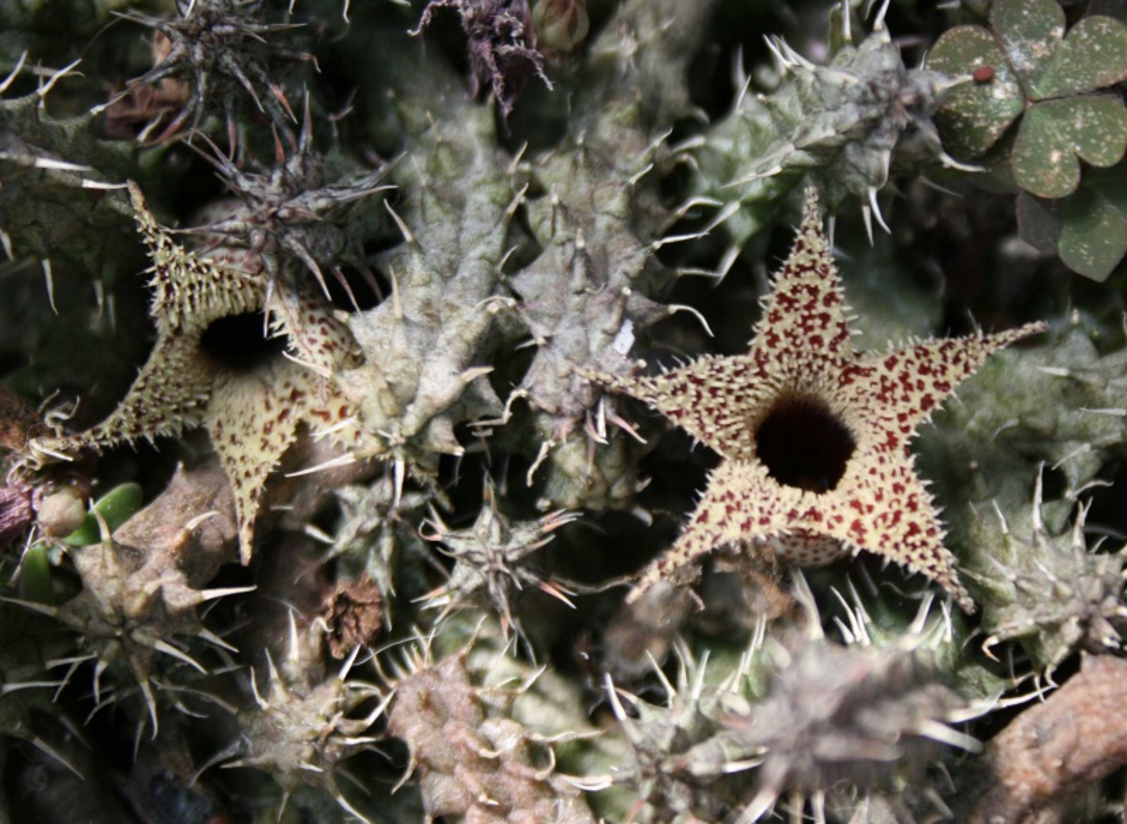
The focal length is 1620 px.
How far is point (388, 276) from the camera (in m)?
0.148
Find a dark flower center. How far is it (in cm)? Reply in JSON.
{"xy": [803, 444], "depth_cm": 15.1}
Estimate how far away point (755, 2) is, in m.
0.153
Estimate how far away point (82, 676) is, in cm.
15.3
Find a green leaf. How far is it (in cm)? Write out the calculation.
Position in the image: (975, 100)
Edge pixels: (968, 26), (979, 155)
Apparent size = √((979 - 968)² + (155 - 26)²) = 129 px
Physical size ≈ 1.2 cm
Depth = focal length · physical size / apparent size = 1620 · 1.2 / 129 = 15.1 cm
